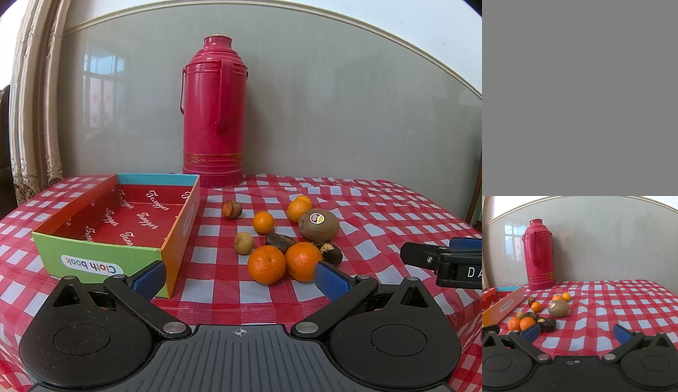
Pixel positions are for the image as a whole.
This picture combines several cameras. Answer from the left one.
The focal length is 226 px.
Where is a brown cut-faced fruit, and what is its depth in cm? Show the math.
Location: (232, 209)
Edges: (221, 210), (242, 210)
Size in pixels = 242 - 221 = 21 px
Actual size ≈ 3.3 cm
Depth = focal length · actual size / size in pixels = 226 · 3.3 / 21 = 35.5 cm
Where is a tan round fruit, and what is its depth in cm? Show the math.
Location: (243, 243)
Edges: (244, 231), (244, 255)
Size in pixels = 255 - 231 = 24 px
Actual size ≈ 2.8 cm
Depth = focal length · actual size / size in pixels = 226 · 2.8 / 24 = 26.4 cm
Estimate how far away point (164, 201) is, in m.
0.39
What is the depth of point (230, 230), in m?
0.33
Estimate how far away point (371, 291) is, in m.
0.08
